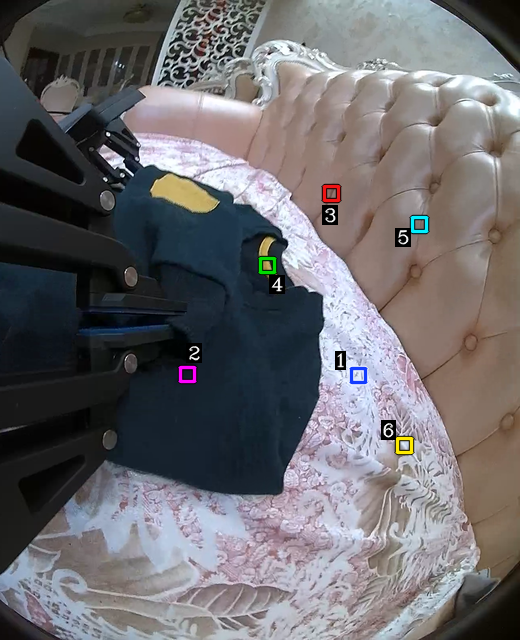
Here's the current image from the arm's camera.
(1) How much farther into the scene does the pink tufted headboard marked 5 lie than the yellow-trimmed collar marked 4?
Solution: 2.7 inches.
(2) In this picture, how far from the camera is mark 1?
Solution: 7.2 inches.
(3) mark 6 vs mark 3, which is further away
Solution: Mark 3.
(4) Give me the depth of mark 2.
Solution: 4.1 inches.
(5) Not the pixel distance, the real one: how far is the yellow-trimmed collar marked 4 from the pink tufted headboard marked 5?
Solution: 10.5 inches.
